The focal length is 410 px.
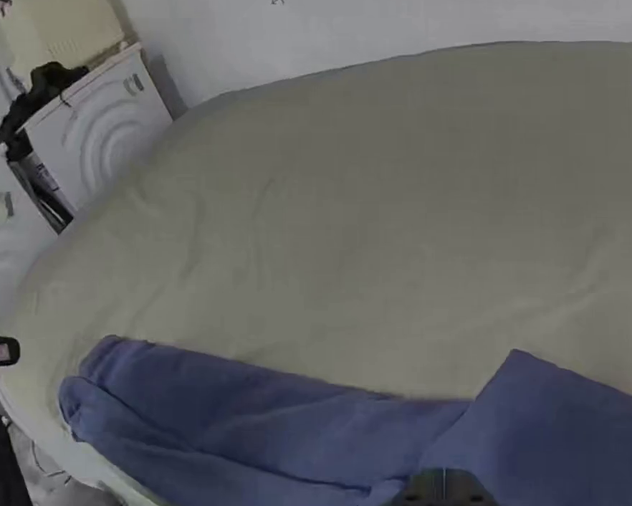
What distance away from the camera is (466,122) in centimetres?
60.1

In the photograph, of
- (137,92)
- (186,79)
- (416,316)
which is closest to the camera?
(416,316)

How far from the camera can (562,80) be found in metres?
0.622

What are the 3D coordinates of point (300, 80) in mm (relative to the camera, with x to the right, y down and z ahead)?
(-73, -532, 1225)

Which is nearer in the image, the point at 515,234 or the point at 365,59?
the point at 515,234

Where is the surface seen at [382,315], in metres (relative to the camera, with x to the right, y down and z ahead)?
(0.061, 0.059, 0.377)

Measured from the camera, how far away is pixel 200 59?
150.3cm

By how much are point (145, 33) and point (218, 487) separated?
5.783ft

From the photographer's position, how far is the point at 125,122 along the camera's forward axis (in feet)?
4.658

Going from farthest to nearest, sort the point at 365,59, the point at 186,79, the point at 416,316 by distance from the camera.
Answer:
the point at 186,79, the point at 365,59, the point at 416,316

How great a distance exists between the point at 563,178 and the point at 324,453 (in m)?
0.396

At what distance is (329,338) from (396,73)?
0.782 metres

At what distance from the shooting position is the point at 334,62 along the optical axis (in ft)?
4.161

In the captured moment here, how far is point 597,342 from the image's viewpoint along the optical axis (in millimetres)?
259

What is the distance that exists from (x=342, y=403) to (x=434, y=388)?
7.7 centimetres

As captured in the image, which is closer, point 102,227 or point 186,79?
point 102,227

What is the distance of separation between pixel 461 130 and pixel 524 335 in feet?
1.298

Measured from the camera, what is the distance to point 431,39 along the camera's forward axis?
106.8 cm

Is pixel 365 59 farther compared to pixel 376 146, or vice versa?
pixel 365 59

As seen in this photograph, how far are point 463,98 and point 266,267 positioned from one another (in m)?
0.473

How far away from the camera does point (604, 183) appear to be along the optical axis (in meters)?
0.380

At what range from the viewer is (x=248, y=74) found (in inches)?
57.27

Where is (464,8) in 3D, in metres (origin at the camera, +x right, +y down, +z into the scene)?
(0.358, -0.694, 0.961)
